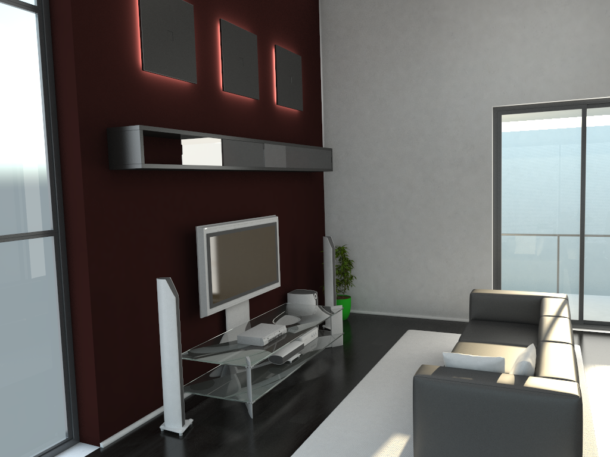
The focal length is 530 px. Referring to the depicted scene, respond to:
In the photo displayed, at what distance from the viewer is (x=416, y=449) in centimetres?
324

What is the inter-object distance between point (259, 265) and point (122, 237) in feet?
5.77

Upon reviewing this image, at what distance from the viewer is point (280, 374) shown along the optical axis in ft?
15.5

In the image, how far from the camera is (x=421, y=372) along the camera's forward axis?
127 inches

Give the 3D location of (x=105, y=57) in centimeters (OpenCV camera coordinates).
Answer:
(-143, -123, 380)

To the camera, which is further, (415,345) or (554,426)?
(415,345)

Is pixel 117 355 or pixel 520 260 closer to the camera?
pixel 117 355

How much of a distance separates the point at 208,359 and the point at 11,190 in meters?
1.95

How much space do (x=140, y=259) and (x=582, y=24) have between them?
5.41 meters

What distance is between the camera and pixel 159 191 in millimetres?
4337

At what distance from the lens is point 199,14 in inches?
189

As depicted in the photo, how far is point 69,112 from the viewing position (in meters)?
3.61

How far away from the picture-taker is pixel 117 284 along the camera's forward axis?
3924mm

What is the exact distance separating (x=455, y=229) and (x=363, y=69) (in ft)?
8.04

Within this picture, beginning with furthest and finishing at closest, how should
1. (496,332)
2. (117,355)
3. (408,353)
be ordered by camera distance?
(408,353)
(496,332)
(117,355)

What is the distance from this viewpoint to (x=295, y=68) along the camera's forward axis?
6471 millimetres

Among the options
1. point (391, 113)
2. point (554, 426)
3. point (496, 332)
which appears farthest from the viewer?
point (391, 113)

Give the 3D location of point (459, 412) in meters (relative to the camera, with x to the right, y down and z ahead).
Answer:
(0.90, 1.07, 3.09)

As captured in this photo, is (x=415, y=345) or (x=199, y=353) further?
(x=415, y=345)

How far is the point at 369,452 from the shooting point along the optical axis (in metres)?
3.58

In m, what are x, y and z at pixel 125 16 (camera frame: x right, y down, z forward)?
(-1.35, -1.59, 3.97)

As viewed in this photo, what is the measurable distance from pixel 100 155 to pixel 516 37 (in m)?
4.99

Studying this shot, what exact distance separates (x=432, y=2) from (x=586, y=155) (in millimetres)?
2644
